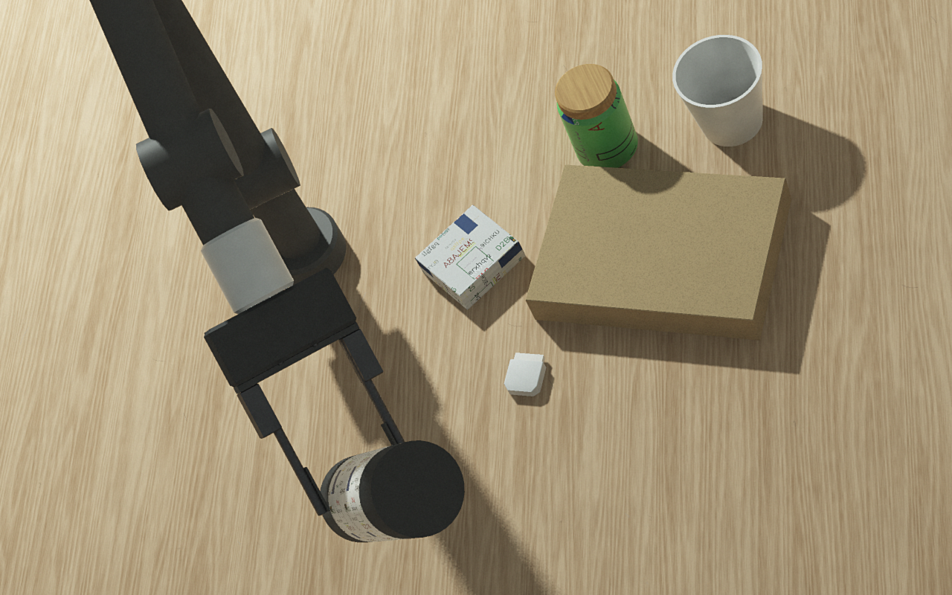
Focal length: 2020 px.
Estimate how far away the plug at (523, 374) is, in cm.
202.0
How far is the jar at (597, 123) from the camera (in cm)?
211.4
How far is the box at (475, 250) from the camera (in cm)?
206.8
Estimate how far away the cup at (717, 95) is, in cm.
202.0
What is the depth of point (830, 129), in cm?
201.8
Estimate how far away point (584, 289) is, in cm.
195.5
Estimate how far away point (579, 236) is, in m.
1.989
